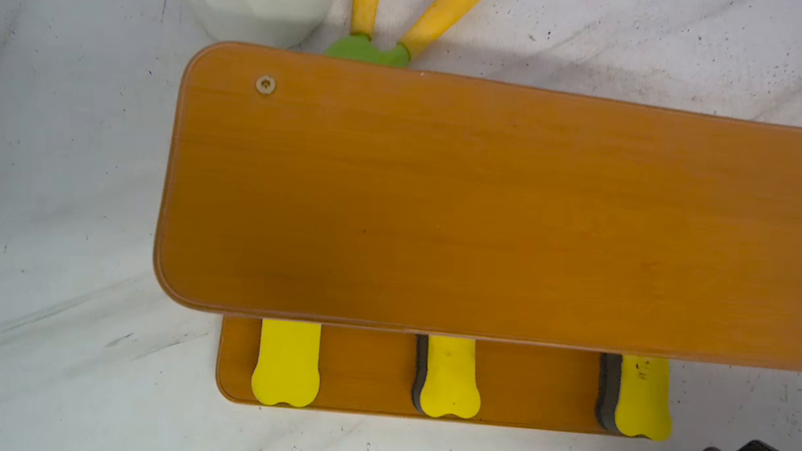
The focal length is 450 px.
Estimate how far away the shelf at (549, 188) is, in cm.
17.1
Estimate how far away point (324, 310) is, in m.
0.15
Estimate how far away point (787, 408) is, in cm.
32.4
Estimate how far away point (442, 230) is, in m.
0.17
